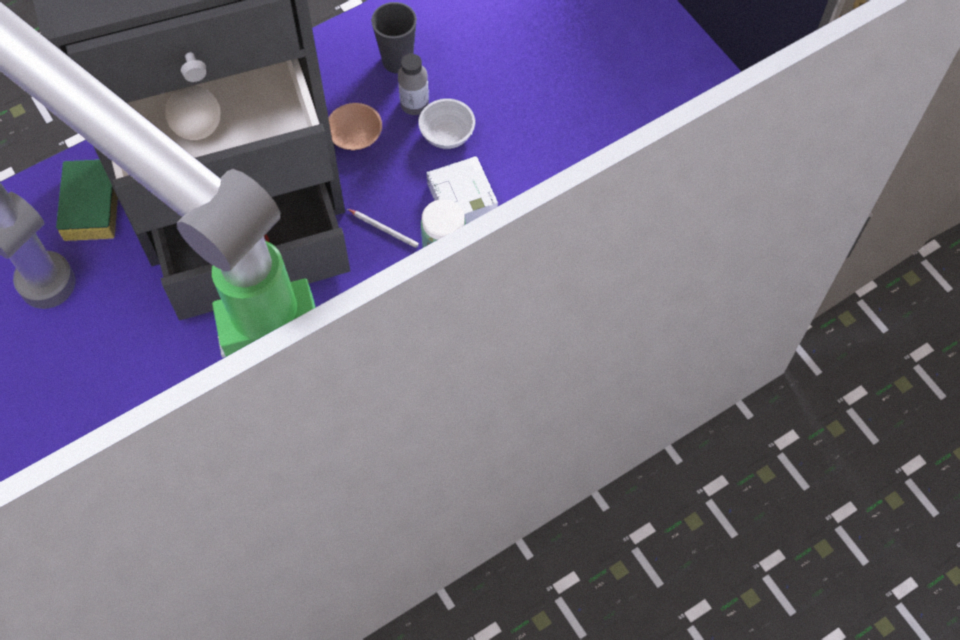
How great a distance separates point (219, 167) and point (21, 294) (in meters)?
0.461

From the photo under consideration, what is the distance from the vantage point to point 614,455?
7.147 feet

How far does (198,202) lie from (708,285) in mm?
855

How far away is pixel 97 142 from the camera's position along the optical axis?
1072 millimetres

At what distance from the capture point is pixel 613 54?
1.978m

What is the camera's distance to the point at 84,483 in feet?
3.748

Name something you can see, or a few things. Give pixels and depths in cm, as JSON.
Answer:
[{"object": "bowl", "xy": [355, 126], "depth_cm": 191.3}, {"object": "ball", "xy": [192, 112], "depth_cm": 153.8}]

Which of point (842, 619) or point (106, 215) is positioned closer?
point (106, 215)

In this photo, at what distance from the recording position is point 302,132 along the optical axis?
147.3 cm

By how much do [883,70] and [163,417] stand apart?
2.928 feet

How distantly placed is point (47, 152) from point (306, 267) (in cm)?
114.4

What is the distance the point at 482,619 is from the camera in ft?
7.259

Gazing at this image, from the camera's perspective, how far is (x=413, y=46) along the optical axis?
1924mm

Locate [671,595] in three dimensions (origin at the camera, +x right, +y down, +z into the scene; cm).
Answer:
(33.6, 48.4, 223.2)

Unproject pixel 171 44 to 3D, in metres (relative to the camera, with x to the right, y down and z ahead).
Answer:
(-0.342, -0.305, 1.409)

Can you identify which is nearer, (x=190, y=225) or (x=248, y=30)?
(x=190, y=225)

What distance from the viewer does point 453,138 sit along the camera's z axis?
190.4cm
